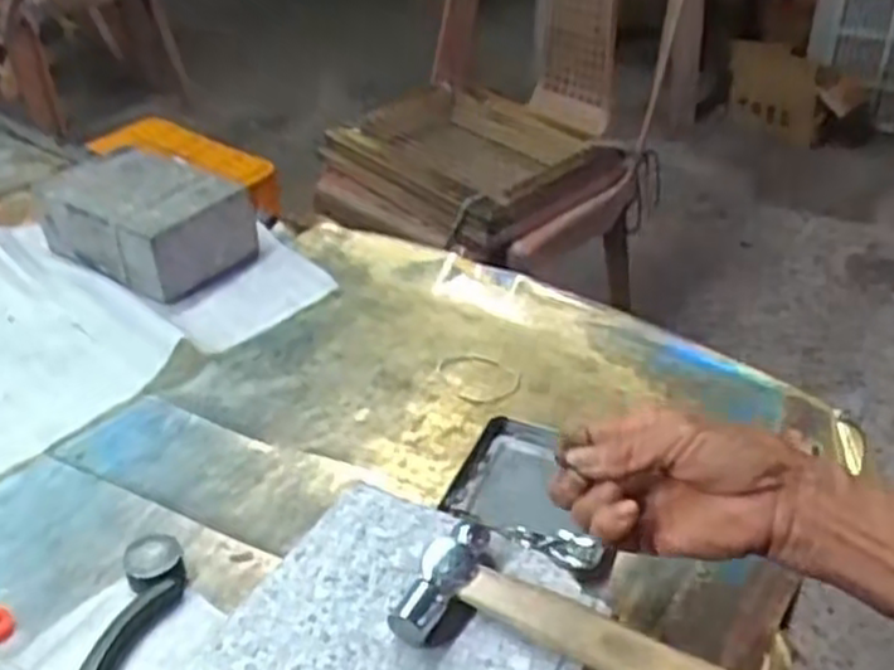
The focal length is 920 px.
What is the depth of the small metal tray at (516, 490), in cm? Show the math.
Opposite edges: (455, 475), (615, 559)
True size ~ 10.7 cm
Size in the image = sqrt((615 - 455)**2 + (559 - 475)**2) = 181 px
Distance = focal length * true size / size in the image = 920 * 10.7 / 181 = 54.4 cm
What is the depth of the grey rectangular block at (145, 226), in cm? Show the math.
Opposite edges: (43, 181), (245, 261)
True size ~ 18.5 cm
Size in the image = sqrt((245 - 43)**2 + (261 - 181)**2) = 217 px
Distance = focal length * true size / size in the image = 920 * 18.5 / 217 = 78.4 cm
